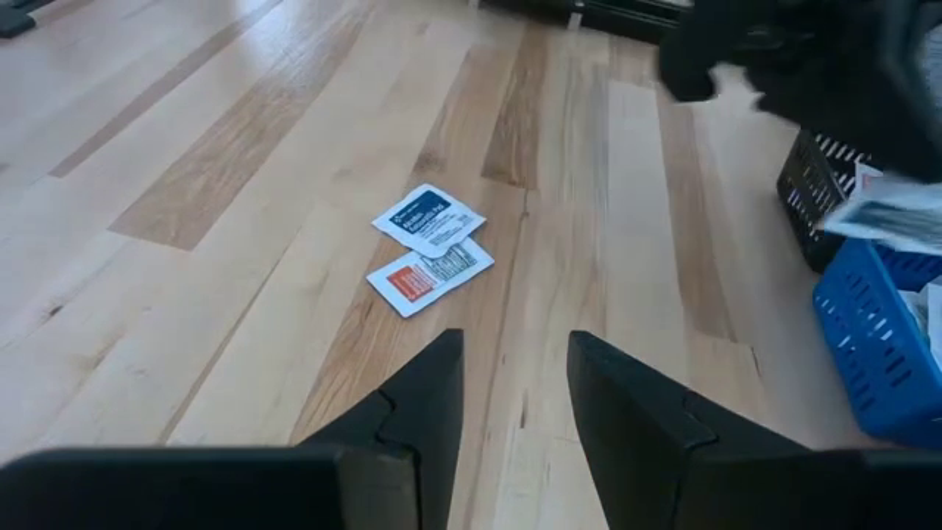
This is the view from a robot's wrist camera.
> Judging by the photo, is the blue-marked packet at (430,221) more to the left or more to the right than the small blue plastic bin at (888,365)?
Left
> To widen the gap from the small blue plastic bin at (888,365), which vertical direction should the gripper move in the picture?
Up
